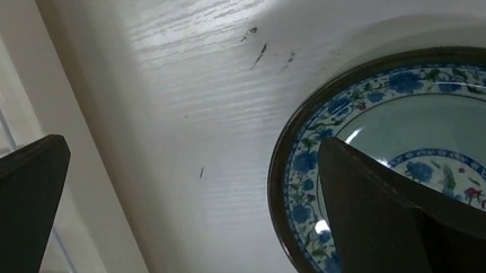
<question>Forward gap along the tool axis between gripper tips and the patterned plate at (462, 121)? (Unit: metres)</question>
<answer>About 0.028 m</answer>
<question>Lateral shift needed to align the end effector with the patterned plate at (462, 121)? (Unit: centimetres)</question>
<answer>Right by 11.2 cm</answer>
